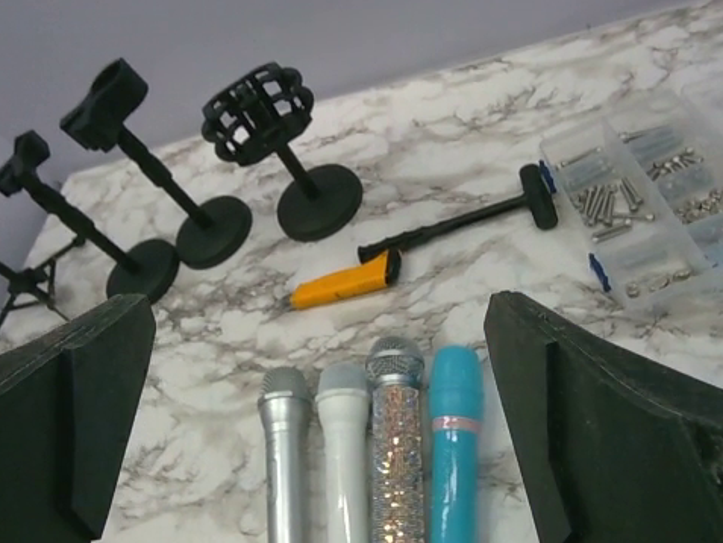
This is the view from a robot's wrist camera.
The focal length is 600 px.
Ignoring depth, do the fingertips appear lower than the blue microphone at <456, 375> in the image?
No.
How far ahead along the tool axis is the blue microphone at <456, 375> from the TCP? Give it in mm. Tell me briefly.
137 mm in the pointing direction.
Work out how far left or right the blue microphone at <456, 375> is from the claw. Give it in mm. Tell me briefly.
Should be 99 mm right.
